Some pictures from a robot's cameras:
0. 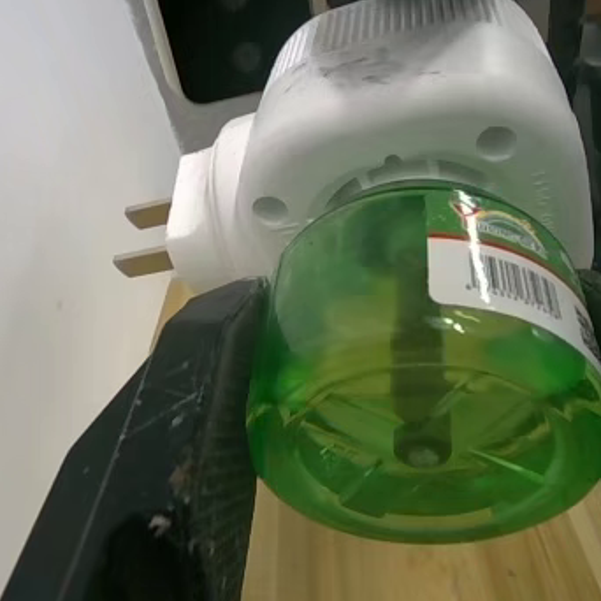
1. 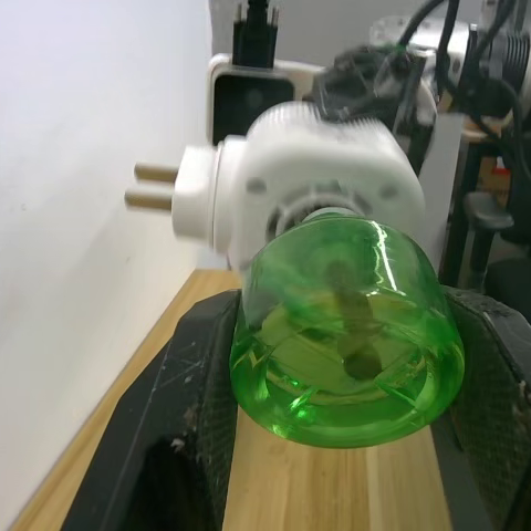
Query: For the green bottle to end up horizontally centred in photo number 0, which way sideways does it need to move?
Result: Left.
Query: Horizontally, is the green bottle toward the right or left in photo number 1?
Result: Right.
